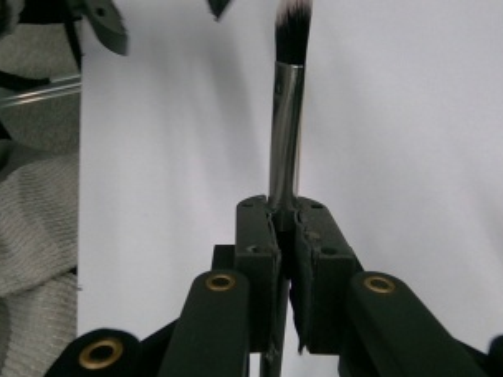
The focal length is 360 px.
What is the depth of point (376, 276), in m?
0.07
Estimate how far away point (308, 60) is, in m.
0.28
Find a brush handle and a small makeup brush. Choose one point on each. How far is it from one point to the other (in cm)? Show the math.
Brush handle: at (288, 71), depth ≈ 8.0 cm
Small makeup brush: at (293, 20), depth ≈ 7.6 cm
Difference in the image plane ≈ 0.9 cm
Depth difference = 8.0 - 7.6 = 0.4 cm
Straight-line distance = √(difference in the image plane² + depth difference²) = √(0.9² + 0.4²) = 1.0 cm
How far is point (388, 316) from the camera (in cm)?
6.2
